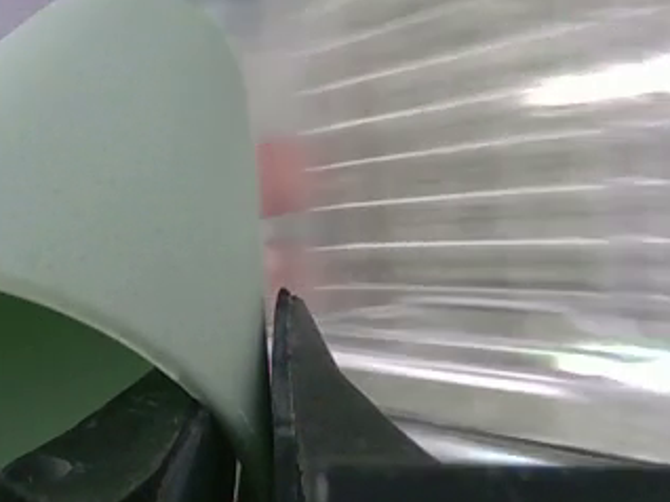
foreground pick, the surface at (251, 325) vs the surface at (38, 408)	The surface at (251, 325).
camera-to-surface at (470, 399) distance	53.9 centimeters.
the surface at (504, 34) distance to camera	49.1 centimeters.
